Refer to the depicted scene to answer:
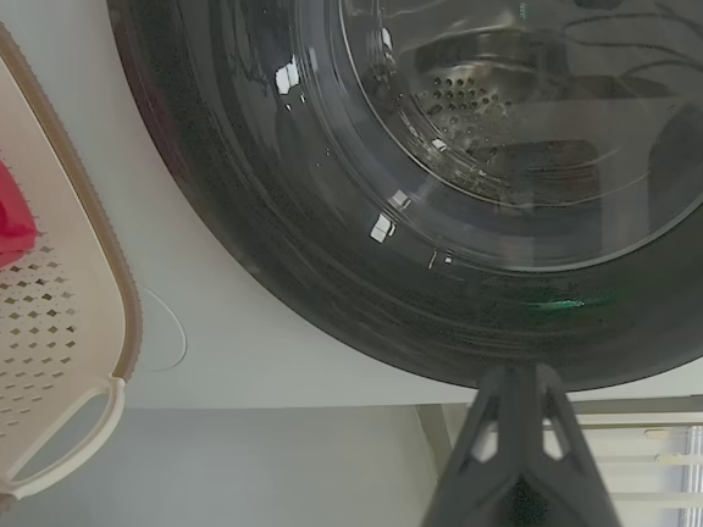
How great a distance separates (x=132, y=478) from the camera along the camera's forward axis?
0.706 metres

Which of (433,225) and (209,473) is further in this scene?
(209,473)

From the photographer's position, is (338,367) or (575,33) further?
(338,367)

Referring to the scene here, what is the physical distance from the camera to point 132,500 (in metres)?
0.699

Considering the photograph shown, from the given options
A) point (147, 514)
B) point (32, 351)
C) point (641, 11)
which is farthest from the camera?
point (147, 514)

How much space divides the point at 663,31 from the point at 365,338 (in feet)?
0.969

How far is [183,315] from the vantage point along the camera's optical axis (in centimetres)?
55.7

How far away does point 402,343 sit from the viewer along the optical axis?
1.481ft

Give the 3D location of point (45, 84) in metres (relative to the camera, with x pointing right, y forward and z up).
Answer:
(-0.201, 0.472, 0.121)

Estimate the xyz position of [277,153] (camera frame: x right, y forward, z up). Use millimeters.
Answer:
(-45, 419, 71)

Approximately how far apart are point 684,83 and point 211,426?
70.8 cm

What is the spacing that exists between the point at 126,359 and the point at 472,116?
1.026ft

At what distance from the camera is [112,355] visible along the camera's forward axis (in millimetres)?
500

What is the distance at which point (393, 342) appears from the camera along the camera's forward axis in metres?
0.452

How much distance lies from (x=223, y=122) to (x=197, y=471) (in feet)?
1.771

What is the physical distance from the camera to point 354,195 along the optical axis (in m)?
0.446

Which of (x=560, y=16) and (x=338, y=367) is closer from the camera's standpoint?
(x=560, y=16)

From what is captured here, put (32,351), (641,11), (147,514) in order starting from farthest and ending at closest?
(147,514)
(32,351)
(641,11)

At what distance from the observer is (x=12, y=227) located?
15.16 inches

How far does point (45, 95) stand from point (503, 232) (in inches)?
13.02

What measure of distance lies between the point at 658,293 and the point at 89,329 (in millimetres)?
423

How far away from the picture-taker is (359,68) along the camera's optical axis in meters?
0.435

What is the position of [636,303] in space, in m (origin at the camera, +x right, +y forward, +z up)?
(0.199, 0.391, -0.028)
